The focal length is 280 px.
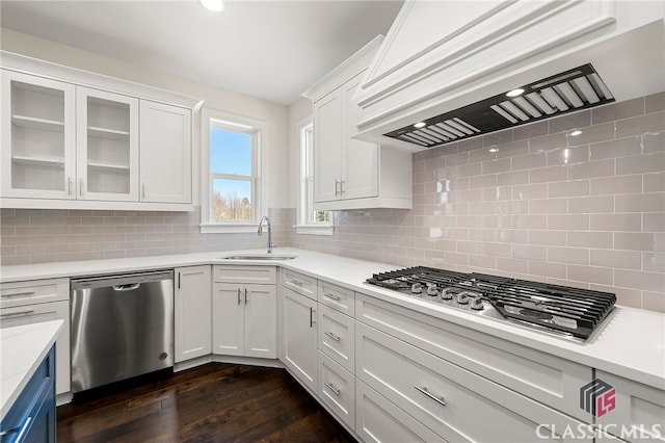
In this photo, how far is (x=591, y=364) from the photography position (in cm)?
78

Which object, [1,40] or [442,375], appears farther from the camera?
[1,40]

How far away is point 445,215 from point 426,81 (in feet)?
3.07

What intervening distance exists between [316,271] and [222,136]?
2.22 meters

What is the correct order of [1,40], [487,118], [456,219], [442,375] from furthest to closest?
[1,40] → [456,219] → [487,118] → [442,375]

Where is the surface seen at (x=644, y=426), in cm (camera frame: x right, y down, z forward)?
(80, 52, 73)

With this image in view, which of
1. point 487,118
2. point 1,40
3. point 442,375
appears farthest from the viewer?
point 1,40

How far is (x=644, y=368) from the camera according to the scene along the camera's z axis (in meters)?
0.71

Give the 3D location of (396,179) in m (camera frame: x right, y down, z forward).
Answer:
(0.46, -0.30, 2.06)

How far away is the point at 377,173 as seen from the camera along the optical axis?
1.97 meters

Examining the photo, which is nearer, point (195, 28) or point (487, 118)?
point (487, 118)

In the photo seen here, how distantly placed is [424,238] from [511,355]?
1.17m

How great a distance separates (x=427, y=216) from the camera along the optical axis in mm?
2064

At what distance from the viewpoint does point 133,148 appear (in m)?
2.50

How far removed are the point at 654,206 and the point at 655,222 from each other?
64 millimetres

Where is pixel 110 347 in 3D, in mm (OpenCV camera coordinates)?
(-1657, 943, 2127)

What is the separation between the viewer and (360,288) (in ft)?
5.22

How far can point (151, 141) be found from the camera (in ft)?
8.43

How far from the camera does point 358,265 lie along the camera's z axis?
234 centimetres

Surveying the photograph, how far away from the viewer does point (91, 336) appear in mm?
2062

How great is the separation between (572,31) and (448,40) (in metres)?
0.48

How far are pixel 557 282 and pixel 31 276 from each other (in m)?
3.14

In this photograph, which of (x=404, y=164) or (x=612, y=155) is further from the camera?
(x=404, y=164)
